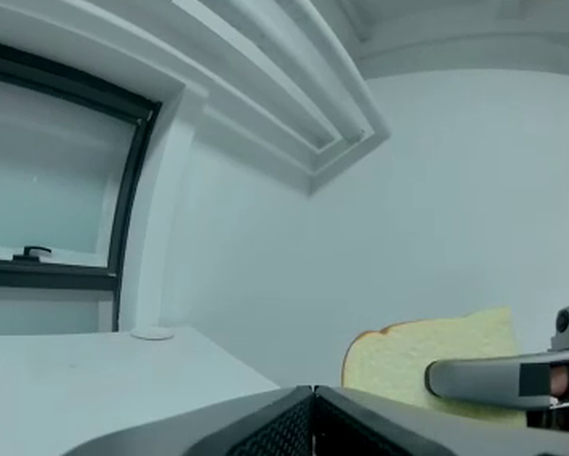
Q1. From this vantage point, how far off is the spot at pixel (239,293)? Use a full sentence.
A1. Relative to the camera, the spot at pixel (239,293) sits at a depth of 127.3 cm.

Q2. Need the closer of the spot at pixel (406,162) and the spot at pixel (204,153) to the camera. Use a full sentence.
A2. Between the spot at pixel (406,162) and the spot at pixel (204,153), the one that comes first in depth is the spot at pixel (204,153).

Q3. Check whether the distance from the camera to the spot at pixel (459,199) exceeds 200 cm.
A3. no

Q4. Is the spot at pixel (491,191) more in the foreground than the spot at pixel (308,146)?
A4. yes

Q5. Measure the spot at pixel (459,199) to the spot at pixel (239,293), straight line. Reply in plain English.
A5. Straight-line distance, the spot at pixel (459,199) to the spot at pixel (239,293): 123.6 cm.

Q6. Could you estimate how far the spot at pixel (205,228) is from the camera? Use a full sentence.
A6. Relative to the camera, the spot at pixel (205,228) sits at a depth of 111.3 cm.

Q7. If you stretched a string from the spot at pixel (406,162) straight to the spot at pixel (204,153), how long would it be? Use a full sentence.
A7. As the crow flies, the spot at pixel (406,162) to the spot at pixel (204,153) is 104.3 cm.

